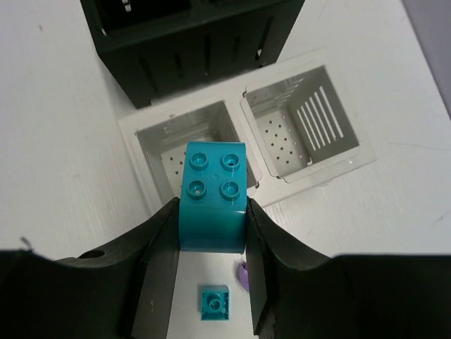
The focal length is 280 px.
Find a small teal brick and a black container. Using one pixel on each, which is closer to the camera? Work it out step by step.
Small teal brick: pixel (215, 296), depth: about 31.2 cm
Black container: pixel (162, 47), depth: about 24.1 cm
Depths: 24.1 < 31.2
Closer: black container
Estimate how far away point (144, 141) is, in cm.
23.9
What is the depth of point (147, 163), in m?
0.219
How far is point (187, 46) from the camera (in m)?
0.255
